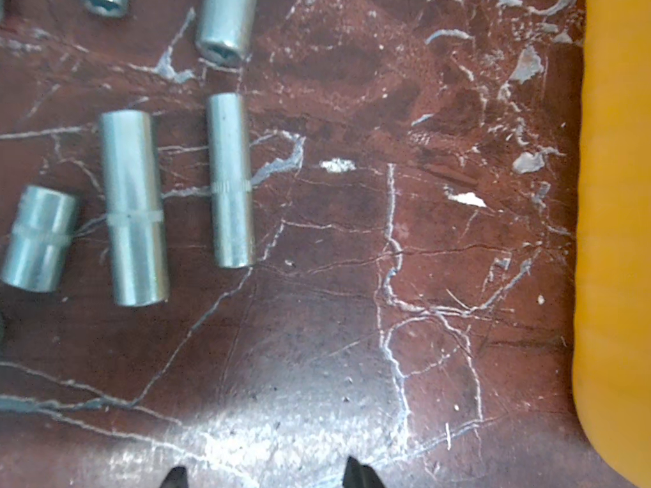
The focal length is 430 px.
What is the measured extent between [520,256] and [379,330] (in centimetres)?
6.0

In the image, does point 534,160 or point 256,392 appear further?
point 534,160

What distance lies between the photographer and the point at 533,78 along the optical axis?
0.164m

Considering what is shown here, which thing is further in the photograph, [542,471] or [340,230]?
[542,471]

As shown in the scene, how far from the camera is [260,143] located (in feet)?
0.426

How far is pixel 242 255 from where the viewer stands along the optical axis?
0.120 meters

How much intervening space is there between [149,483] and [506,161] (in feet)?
0.510

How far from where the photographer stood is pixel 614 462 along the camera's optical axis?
0.161m

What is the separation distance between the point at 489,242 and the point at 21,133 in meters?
0.153

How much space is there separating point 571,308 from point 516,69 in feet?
0.282

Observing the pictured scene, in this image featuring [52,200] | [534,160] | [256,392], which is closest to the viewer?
[52,200]

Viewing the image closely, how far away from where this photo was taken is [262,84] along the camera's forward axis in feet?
0.423

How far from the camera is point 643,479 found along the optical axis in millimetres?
148

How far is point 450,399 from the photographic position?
6.34 inches

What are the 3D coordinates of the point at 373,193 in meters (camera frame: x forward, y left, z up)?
(0.145, -0.015, 0.015)

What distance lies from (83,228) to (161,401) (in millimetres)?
53

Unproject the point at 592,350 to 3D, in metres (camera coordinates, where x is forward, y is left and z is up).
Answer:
(0.161, -0.090, -0.034)

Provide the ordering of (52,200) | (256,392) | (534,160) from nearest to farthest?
(52,200), (256,392), (534,160)

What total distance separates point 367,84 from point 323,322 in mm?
74

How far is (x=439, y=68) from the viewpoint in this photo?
15.0 centimetres

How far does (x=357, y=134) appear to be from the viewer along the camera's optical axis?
0.463ft

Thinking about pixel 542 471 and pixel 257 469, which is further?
pixel 542 471

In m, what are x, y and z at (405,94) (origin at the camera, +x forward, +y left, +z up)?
(0.146, -0.025, 0.046)
